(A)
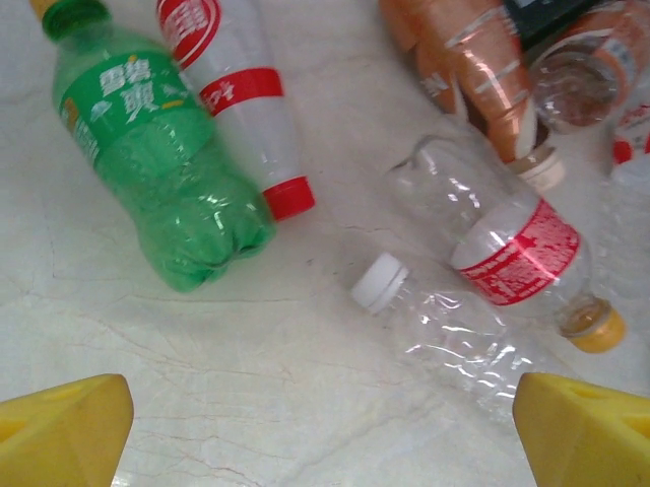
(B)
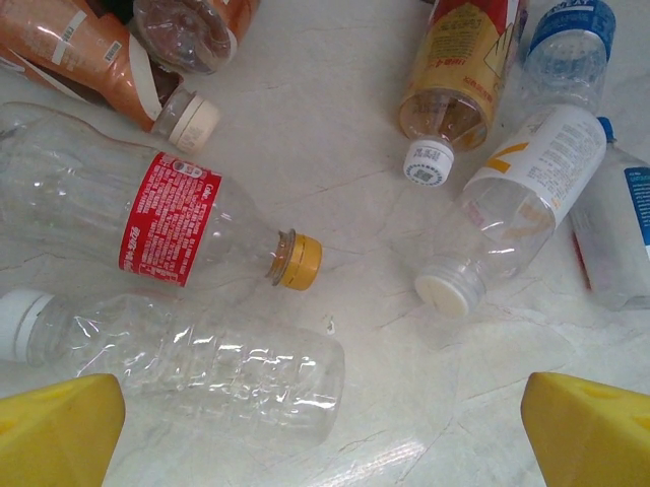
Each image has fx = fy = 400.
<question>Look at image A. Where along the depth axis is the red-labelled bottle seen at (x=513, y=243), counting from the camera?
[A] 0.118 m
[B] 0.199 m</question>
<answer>B</answer>
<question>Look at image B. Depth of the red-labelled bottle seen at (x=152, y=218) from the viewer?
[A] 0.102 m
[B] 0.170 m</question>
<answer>B</answer>
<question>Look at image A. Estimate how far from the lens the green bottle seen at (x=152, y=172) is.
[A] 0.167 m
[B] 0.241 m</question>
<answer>A</answer>
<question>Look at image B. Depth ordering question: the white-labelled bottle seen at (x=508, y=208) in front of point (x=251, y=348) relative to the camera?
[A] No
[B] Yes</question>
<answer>A</answer>
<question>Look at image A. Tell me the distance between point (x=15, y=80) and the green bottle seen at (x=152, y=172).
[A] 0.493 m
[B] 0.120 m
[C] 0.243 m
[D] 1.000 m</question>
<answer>B</answer>
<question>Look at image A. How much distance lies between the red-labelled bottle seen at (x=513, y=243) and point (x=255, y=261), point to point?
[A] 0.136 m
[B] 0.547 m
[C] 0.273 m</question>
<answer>A</answer>
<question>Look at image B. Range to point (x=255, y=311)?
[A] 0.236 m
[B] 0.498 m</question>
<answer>A</answer>
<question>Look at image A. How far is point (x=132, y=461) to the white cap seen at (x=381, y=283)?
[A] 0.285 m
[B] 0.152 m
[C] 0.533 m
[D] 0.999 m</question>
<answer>B</answer>
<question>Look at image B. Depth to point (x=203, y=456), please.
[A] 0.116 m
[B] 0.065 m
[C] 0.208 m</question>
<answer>C</answer>
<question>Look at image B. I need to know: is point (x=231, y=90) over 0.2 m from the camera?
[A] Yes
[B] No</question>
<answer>A</answer>
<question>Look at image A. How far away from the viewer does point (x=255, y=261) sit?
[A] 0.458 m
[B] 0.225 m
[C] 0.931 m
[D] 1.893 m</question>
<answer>B</answer>
